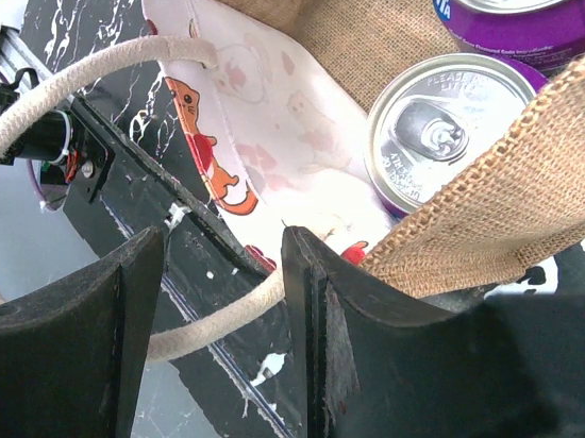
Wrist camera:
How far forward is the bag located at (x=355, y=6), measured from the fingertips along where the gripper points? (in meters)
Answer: 0.182
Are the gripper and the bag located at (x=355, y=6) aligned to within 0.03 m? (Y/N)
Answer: N.
